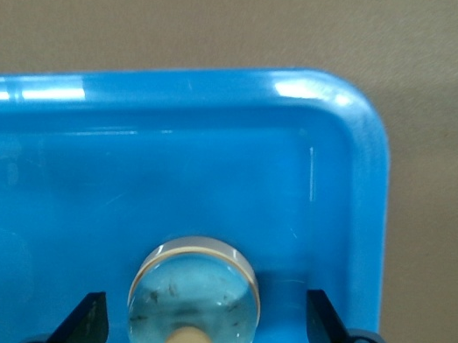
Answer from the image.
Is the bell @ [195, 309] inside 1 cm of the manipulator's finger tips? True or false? False.
